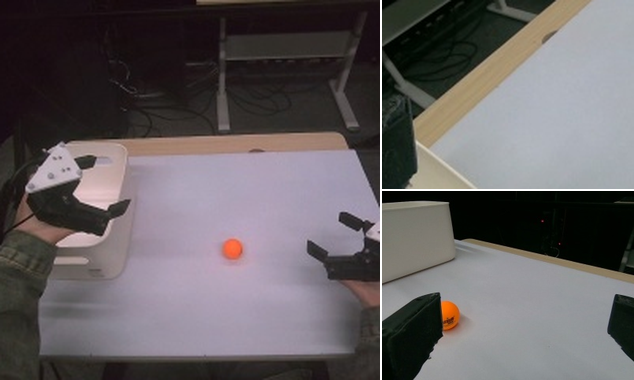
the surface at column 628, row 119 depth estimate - 38.7 centimetres.
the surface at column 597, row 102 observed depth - 42.2 centimetres.
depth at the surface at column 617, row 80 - 43.6 centimetres.
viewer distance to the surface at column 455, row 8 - 228.3 centimetres.
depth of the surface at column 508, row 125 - 44.6 centimetres.
